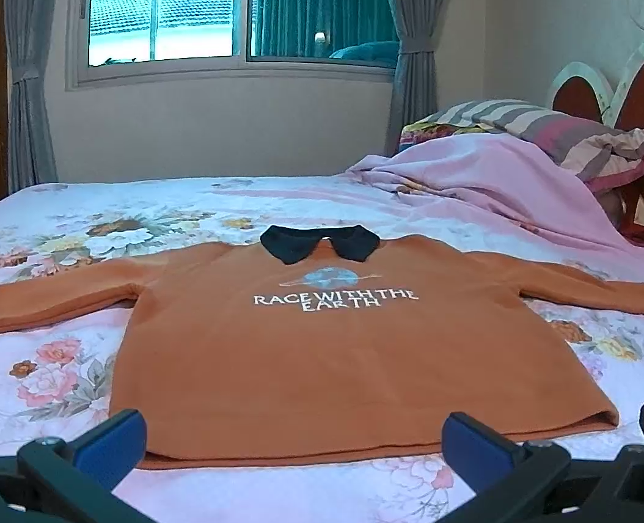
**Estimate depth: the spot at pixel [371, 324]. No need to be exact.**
Approximately 51cm

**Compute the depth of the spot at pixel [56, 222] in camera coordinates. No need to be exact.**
Approximately 91cm

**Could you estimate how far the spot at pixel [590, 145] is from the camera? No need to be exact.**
Approximately 96cm

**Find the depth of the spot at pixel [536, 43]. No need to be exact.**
Approximately 159cm

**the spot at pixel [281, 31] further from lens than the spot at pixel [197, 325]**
Yep

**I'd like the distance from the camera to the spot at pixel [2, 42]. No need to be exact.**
Approximately 164cm

